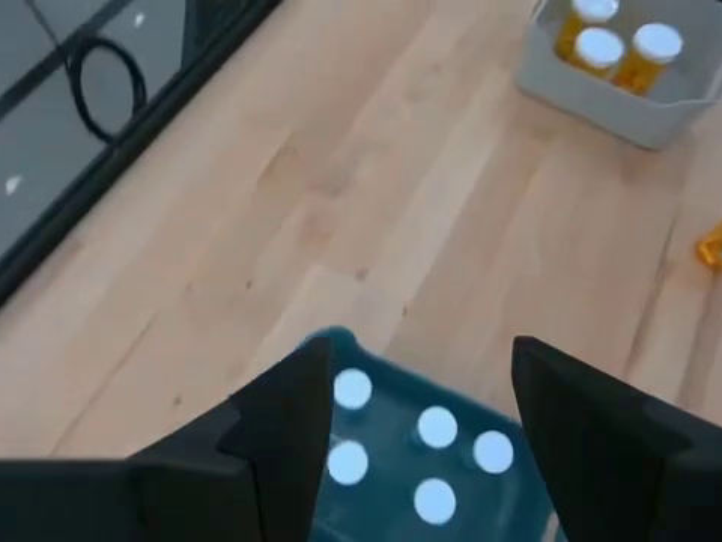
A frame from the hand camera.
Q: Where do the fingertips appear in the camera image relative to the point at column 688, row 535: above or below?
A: Above.
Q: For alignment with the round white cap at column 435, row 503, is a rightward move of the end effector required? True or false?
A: True.
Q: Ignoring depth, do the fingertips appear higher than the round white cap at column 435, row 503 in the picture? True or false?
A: True.
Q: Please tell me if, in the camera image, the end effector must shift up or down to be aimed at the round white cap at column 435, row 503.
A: down
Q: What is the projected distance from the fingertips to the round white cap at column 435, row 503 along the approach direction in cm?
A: 14.5
